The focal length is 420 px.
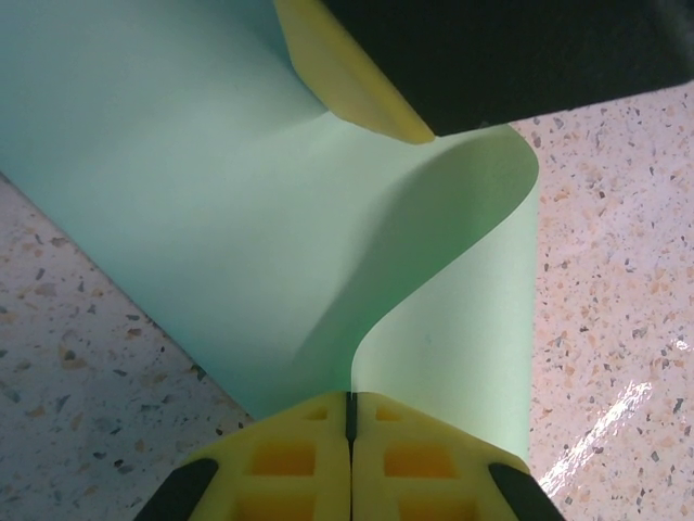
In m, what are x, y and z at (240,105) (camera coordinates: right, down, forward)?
(-0.024, -0.035, 0.096)

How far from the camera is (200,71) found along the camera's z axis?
0.308ft

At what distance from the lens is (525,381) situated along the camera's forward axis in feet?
0.375

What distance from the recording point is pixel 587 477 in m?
0.123

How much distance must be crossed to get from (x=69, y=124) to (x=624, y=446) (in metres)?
0.171

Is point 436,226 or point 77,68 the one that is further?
point 436,226

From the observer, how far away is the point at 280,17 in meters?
0.071

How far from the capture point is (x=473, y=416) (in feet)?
0.346

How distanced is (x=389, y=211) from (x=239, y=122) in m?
0.041

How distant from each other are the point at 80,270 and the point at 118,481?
0.148 feet

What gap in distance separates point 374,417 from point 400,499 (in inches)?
0.89

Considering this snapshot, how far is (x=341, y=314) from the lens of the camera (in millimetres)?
103

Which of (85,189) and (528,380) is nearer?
(85,189)

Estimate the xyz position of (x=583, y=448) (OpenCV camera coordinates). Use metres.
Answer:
(0.070, 0.056, 0.123)

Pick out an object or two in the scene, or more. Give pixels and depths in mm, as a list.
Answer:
- sheet [217, 195]: 95 mm

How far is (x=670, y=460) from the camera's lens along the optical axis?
13.3 centimetres

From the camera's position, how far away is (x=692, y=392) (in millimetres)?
136

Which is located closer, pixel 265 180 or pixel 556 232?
pixel 265 180
